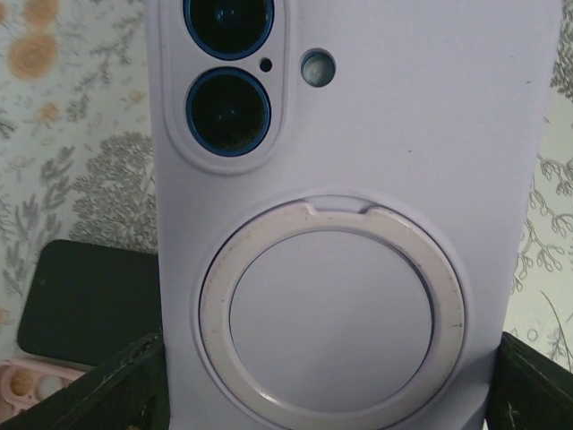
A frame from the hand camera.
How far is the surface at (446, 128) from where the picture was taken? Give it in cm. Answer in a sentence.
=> I'd say 6.9 cm.
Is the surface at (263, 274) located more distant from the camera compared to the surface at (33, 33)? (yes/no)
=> no
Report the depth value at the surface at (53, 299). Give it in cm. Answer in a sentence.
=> I'd say 25.5 cm.
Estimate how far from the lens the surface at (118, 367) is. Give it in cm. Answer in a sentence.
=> The depth is 7.6 cm.
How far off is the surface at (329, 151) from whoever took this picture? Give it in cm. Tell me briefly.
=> About 7.1 cm.
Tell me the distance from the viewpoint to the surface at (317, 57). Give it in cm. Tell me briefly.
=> Approximately 6.8 cm.
